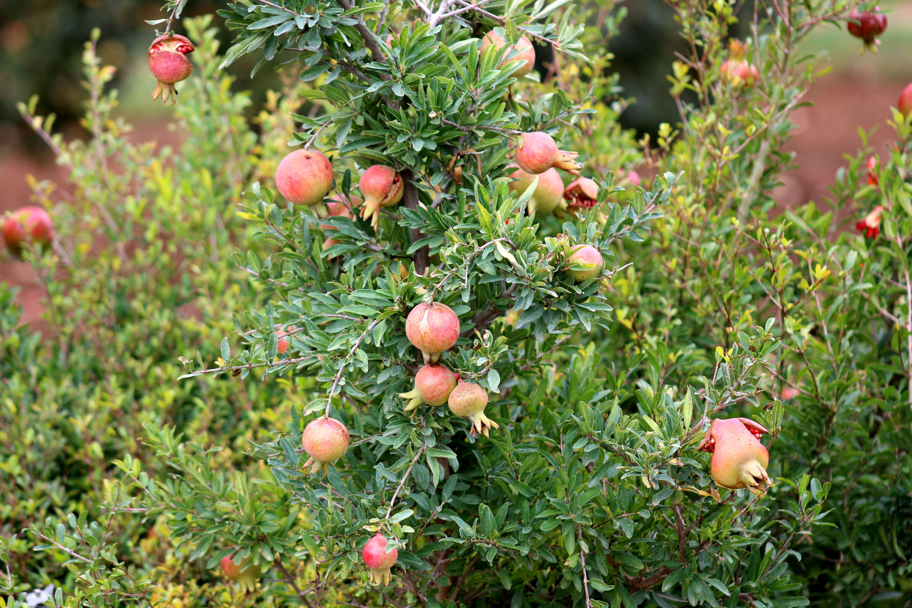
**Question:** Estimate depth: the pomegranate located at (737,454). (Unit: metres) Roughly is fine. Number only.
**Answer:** 1.17

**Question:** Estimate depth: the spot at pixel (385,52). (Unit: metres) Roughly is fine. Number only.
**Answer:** 1.25

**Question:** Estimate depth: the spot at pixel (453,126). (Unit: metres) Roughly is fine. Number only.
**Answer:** 1.29

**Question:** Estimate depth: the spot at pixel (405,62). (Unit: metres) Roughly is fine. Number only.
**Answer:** 1.27

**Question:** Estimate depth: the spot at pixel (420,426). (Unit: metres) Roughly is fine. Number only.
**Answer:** 1.26

